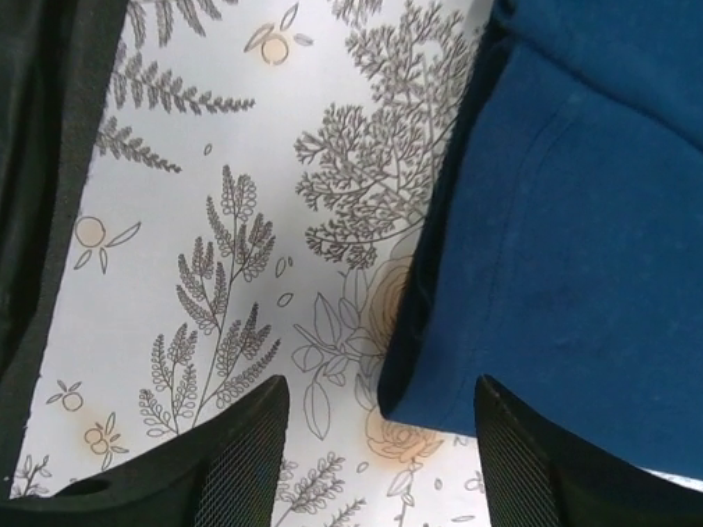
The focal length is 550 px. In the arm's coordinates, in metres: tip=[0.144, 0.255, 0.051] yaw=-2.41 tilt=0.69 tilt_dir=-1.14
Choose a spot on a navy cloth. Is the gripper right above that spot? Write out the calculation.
Navy cloth: at (632, 276)
Spot straight below the gripper: (357, 355)
Error right in the picture ≈ 0.096 m
Error up in the picture ≈ 0.024 m
Picture right, in the arm's axes = (cos(yaw), sin(yaw)) = (cos(-2.41), sin(-2.41)) = (-0.744, -0.668)
Picture up, in the arm's axes = (-sin(yaw), cos(yaw)) = (0.668, -0.744)
Move = error right · picture right + error up · picture up = 0.096 · (-0.744, -0.668) + 0.024 · (0.668, -0.744) = (-0.055, -0.082) m
New position = tip + move = (0.144, 0.255) + (-0.055, -0.082) = (0.089, 0.173) m
Length of the move = √((-0.055)² + (-0.082)²) = 0.099 m
Lined up (within 0.02 m)? 0.099 ≥ 0.02, so no
